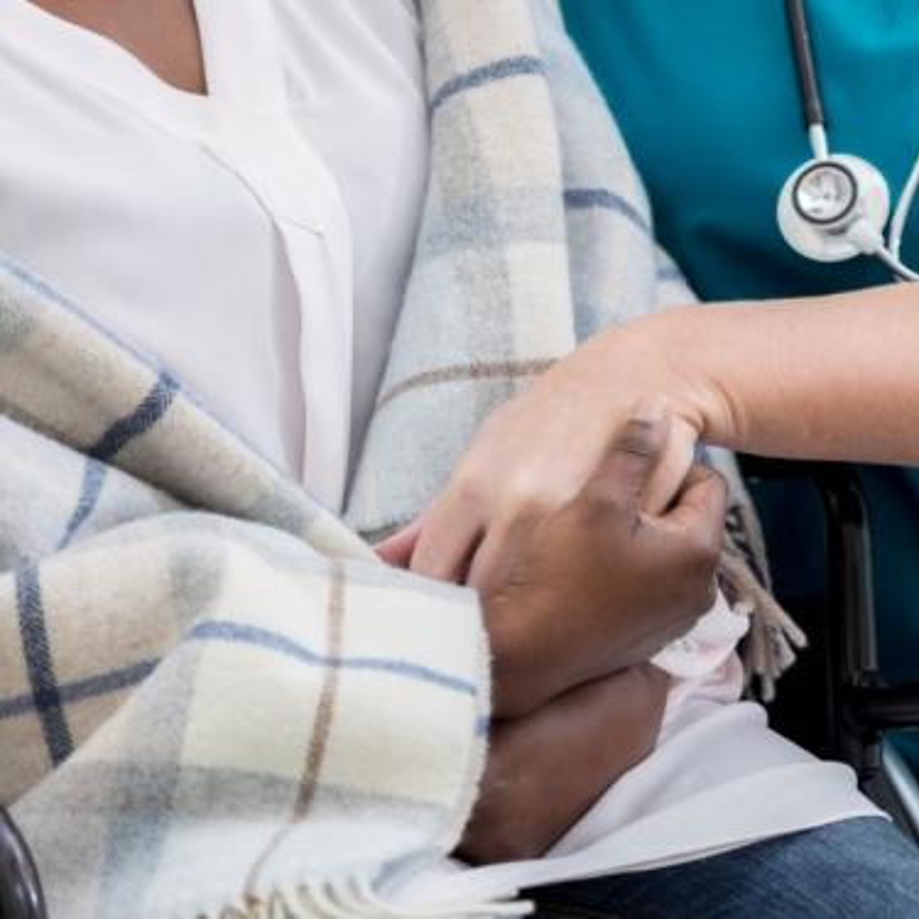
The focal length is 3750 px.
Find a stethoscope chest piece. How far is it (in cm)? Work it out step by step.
Pixel: (834, 209)
Opposite edges: (780, 231), (885, 187)
Apparent size = sqrt((885 - 780)^2 + (231 - 187)^2) = 114 px
Actual size: about 4.5 cm
Depth = focal length * actual size / apparent size = 3750 * 4.5 / 114 = 148.0 cm
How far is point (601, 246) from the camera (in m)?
1.446
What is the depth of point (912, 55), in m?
1.514
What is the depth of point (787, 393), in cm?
136.0
